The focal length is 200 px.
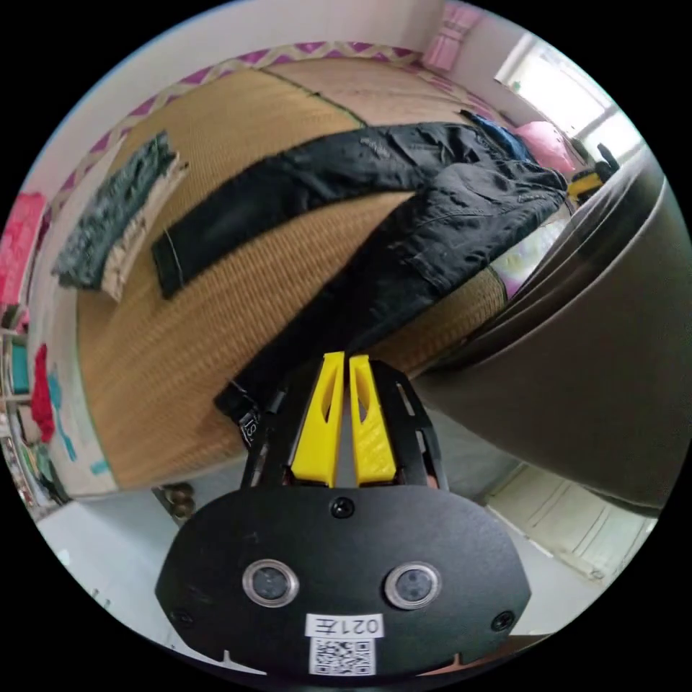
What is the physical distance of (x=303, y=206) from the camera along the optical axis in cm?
30.7

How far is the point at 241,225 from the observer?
0.294m

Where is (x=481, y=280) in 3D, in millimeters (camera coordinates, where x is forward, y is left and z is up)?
(324, -254, 136)

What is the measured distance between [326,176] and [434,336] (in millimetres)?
358

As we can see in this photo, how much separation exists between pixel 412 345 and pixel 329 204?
29.4 cm

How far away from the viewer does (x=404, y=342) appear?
294 mm

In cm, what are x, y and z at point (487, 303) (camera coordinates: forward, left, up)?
(32.1, -26.2, 9.1)

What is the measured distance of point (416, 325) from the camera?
29.9cm

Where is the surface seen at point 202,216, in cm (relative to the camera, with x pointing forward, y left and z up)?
(28.4, 28.8, 26.7)

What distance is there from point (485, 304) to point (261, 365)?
39.9cm

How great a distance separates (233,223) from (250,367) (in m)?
0.267

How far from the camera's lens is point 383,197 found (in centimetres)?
32.8

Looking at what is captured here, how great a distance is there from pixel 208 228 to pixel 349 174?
286 millimetres

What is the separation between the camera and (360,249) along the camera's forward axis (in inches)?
12.09

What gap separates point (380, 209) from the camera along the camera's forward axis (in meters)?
0.325

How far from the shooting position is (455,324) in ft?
1.017

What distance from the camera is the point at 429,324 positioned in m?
0.303

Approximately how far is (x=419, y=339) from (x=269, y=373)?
0.229m
